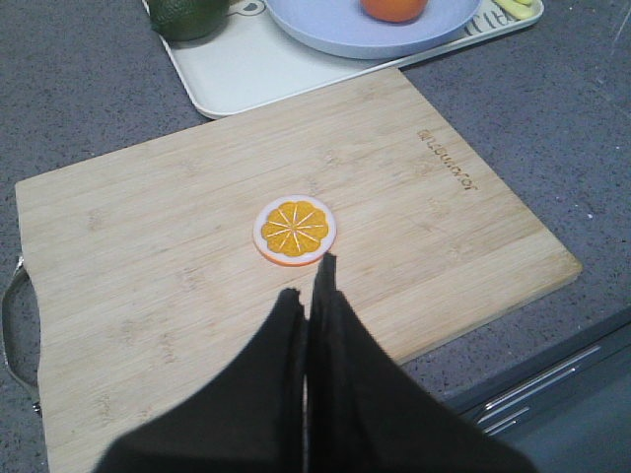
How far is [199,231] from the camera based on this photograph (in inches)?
13.24

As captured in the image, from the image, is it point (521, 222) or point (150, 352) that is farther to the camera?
point (521, 222)

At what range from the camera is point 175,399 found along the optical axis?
0.883ft

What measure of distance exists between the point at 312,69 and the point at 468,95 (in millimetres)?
148

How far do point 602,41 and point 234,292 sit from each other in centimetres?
43.5

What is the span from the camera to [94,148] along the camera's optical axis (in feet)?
1.33

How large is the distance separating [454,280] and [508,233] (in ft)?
0.18

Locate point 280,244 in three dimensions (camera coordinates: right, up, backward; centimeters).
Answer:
(-2.4, -2.0, -32.4)

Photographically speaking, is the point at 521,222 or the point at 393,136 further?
the point at 393,136

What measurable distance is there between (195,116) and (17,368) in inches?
9.31

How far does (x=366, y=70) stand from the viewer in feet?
1.46

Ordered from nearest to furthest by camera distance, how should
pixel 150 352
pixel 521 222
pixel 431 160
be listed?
1. pixel 150 352
2. pixel 521 222
3. pixel 431 160

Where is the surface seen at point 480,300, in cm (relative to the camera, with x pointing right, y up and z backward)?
(10.2, -5.3, -30.3)

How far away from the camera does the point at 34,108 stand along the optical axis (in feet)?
1.44

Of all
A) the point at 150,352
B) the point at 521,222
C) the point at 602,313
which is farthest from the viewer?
the point at 521,222

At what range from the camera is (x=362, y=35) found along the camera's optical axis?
1.632 ft

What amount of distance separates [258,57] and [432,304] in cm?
30.4

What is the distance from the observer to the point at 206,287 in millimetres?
310

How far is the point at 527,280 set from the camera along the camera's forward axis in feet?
1.01

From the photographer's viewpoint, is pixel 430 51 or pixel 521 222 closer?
pixel 521 222

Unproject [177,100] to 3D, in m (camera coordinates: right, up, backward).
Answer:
(-0.126, 0.105, -0.444)

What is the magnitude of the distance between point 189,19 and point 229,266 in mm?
270

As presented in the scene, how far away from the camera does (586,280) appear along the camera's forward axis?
0.32 m
